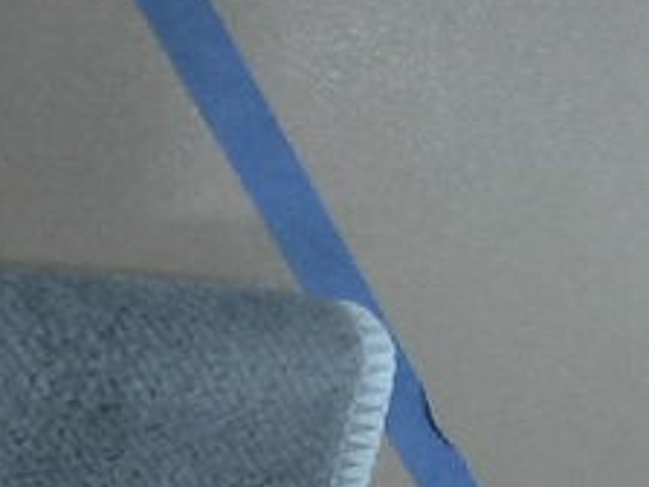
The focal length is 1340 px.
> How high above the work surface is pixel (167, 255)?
Its height is 0.0 cm.
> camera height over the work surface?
It's 17.4 cm up.
